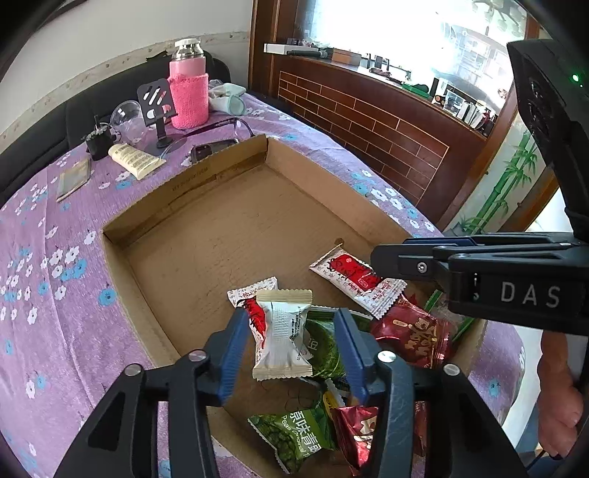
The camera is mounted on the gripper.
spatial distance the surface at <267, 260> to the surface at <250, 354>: 0.08 m
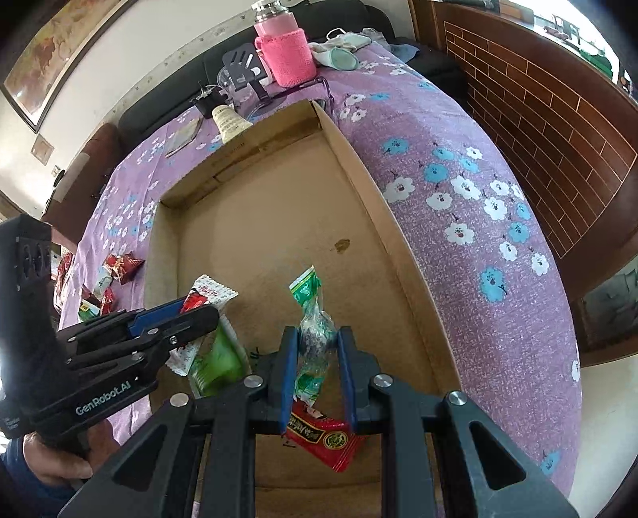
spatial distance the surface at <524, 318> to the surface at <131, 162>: 0.89 m
